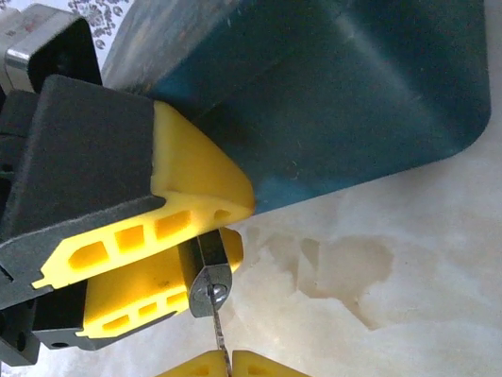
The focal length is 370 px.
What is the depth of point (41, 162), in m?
0.088
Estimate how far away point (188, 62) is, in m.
0.093
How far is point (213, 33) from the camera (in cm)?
8.3
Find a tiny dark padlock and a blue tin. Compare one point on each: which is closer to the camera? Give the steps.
Tiny dark padlock: pixel (206, 288), depth ≈ 11.1 cm
Blue tin: pixel (347, 94), depth ≈ 9.0 cm
Depths: 9.0 < 11.1
Closer to the camera: blue tin
